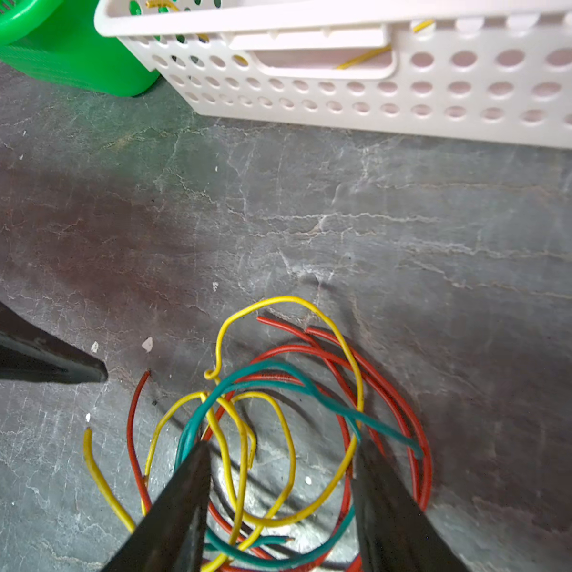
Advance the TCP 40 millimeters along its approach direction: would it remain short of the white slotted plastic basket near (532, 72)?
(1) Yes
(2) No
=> 1
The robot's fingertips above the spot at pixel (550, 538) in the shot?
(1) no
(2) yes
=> 2
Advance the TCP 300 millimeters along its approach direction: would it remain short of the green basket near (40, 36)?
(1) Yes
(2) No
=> 2
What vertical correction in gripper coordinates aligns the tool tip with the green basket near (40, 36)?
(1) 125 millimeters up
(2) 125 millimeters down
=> 1
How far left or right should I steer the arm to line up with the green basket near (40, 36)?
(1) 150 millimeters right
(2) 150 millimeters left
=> 2
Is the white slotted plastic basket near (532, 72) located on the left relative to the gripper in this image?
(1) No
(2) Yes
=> 1
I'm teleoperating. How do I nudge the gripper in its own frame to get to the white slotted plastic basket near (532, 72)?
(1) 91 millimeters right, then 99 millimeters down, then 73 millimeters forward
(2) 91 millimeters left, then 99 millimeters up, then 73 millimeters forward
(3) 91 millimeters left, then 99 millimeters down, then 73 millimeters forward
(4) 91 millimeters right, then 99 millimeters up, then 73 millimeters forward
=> 4
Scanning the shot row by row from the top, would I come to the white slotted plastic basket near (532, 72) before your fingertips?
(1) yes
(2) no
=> 1
